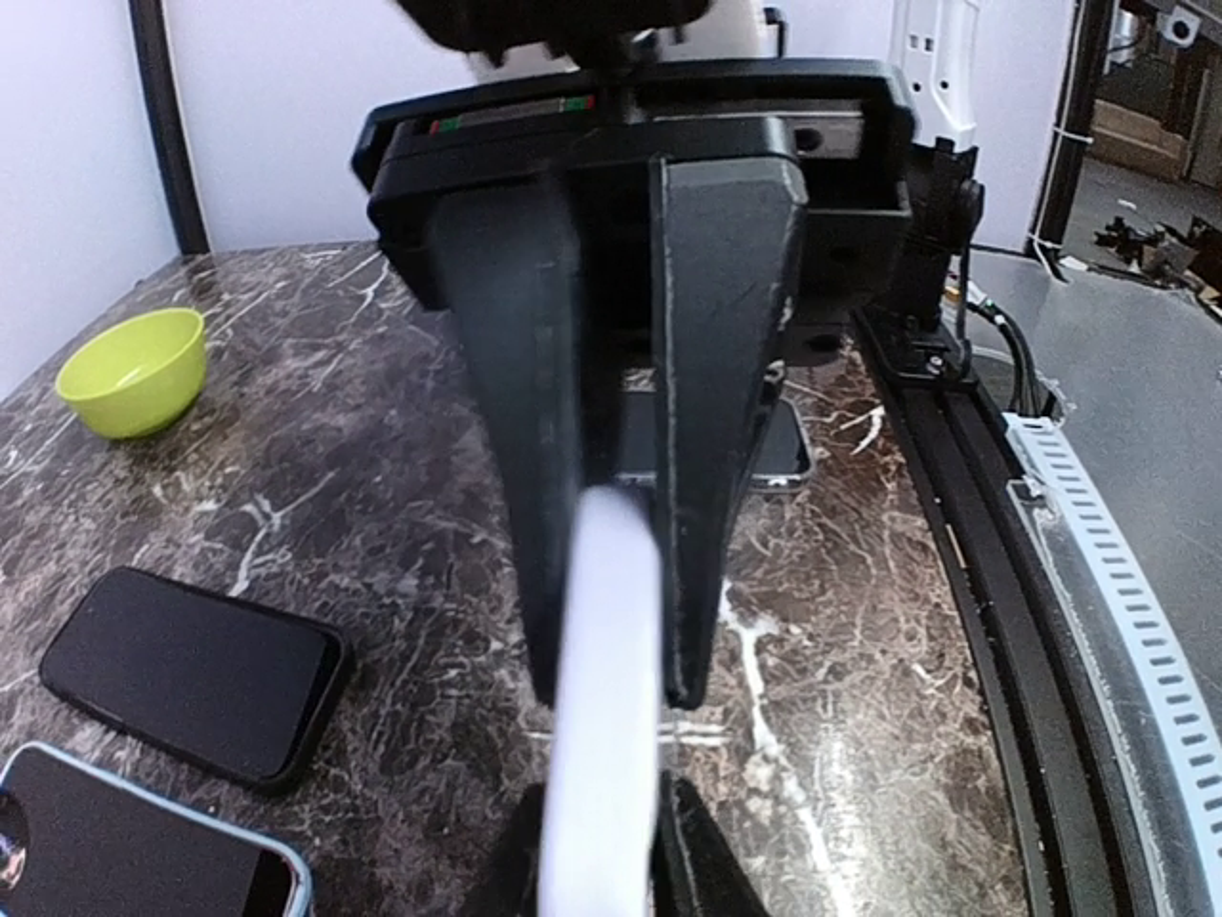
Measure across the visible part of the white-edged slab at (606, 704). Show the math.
Physical span: about 1.2 cm
Opposite edges: (555, 700), (660, 709)
Apparent span = sqrt((660 - 555)^2 + (709 - 700)^2) = 105 px
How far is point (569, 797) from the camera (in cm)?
6.1
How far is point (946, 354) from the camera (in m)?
0.403
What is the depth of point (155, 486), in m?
0.326
